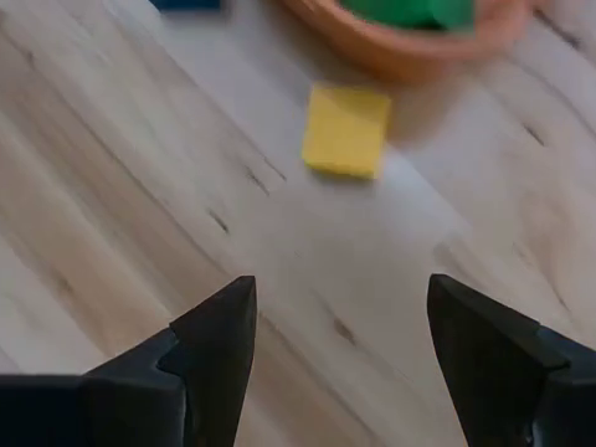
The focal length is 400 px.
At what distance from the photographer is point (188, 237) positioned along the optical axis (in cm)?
19.4

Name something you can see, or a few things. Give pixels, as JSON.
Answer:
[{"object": "yellow brick", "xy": [347, 130]}]

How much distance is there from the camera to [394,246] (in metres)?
0.18

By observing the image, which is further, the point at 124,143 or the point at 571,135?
the point at 124,143

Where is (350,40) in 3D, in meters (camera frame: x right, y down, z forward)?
(0.021, -0.074, 0.163)

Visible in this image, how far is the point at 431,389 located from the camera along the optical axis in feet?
0.58

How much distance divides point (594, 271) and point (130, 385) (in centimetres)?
18.3

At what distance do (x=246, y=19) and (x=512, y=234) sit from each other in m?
0.15

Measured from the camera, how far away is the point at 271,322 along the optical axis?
0.618 ft

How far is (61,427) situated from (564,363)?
67 millimetres

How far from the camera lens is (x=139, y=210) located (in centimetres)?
19.8

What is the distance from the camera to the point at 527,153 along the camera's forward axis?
6.55 inches

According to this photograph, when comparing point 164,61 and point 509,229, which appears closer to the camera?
point 509,229

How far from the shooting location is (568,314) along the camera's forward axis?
166mm

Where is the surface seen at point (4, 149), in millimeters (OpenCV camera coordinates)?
(-155, -39, 210)

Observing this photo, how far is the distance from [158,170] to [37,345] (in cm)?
11.5

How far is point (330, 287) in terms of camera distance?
0.18 m

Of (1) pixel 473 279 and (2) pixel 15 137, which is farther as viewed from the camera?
(2) pixel 15 137
